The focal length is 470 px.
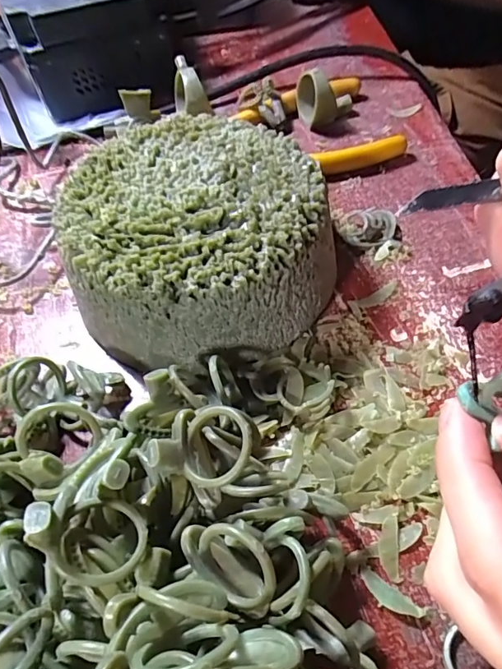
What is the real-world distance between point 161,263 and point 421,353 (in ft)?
0.335

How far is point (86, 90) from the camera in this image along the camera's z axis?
0.289m

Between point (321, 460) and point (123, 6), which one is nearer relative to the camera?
point (321, 460)

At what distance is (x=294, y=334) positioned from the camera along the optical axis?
185 mm

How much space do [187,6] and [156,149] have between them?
15.4 centimetres

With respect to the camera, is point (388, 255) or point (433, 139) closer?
point (388, 255)

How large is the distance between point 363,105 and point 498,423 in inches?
9.34

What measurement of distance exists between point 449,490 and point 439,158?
208 millimetres

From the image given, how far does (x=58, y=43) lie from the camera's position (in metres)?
0.270

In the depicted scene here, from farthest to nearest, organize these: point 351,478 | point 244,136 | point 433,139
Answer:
point 433,139 → point 244,136 → point 351,478

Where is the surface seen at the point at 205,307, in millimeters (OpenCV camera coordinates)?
(-15, -7, 161)

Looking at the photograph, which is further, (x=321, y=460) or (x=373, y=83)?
(x=373, y=83)

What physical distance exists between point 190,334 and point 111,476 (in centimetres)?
6.5

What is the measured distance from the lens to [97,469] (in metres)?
0.130

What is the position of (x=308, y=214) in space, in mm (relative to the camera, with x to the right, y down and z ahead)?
(21, -41, 175)

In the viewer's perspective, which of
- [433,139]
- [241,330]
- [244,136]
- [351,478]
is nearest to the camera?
[351,478]

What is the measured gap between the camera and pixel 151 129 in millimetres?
206

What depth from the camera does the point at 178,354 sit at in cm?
17.5

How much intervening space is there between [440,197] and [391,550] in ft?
0.435

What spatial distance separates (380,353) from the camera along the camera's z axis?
0.182 meters

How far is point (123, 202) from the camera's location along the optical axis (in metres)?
0.178

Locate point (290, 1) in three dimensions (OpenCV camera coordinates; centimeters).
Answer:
(2.8, -21.9, 35.8)

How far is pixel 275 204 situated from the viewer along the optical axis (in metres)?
0.175
